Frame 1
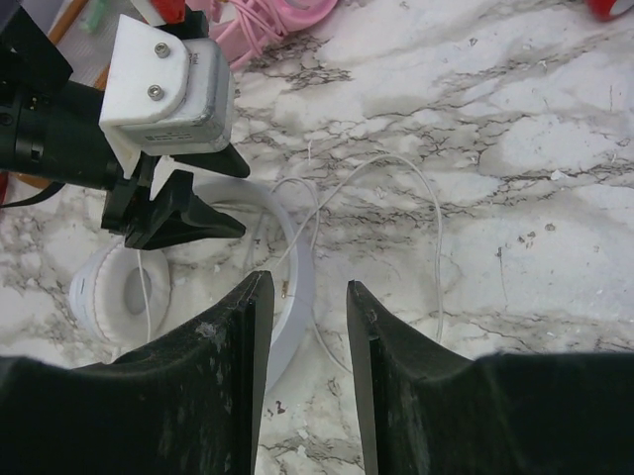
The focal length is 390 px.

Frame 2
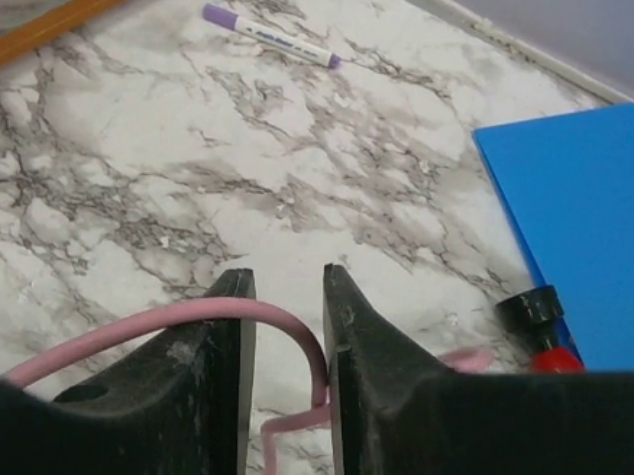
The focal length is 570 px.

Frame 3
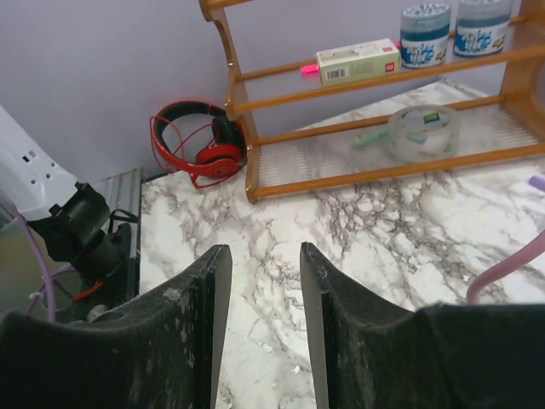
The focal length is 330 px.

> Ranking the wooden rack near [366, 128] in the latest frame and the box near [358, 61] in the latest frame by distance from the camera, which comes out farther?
the wooden rack
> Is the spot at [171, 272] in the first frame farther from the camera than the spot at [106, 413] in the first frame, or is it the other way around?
the spot at [171, 272] in the first frame
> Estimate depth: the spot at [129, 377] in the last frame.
approx. 0.057 meters
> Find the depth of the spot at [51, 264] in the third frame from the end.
approx. 0.448 meters
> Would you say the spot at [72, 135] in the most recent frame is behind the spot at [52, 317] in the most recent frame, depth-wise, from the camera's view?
yep
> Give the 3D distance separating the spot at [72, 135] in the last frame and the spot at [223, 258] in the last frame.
approx. 0.690 meters
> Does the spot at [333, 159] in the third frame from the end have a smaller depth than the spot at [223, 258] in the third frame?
nope
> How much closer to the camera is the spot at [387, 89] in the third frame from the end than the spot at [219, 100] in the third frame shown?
0.373 meters
